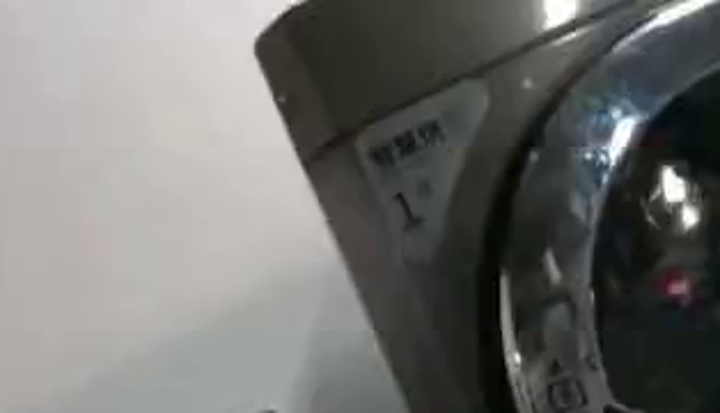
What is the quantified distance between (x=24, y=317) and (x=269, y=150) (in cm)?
47.3

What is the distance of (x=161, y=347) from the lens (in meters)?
1.210

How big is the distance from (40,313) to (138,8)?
1.802 feet

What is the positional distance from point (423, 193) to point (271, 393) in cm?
67.2

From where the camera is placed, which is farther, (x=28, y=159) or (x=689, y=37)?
(x=28, y=159)

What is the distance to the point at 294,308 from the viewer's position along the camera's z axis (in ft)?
4.001

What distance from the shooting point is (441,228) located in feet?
1.993

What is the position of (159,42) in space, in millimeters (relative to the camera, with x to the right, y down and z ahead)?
(-345, -282, 1354)

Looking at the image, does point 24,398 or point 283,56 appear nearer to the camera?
point 283,56

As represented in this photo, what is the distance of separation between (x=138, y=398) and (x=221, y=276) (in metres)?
0.226

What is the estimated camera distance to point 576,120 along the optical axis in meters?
0.601

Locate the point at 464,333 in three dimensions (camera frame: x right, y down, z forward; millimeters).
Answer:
(83, 101, 594)

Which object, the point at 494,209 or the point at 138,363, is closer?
the point at 494,209

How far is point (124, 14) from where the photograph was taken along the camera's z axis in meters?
1.371

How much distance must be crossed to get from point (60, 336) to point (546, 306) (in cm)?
90.8

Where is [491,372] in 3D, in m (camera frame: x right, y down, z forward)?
(0.105, 0.132, 0.587)

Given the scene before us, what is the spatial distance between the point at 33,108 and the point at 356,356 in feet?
2.271

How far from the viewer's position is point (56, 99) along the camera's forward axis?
1333 millimetres

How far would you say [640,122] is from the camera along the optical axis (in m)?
0.596

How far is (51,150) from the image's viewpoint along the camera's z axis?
1309 mm

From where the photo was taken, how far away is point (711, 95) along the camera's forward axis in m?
0.617
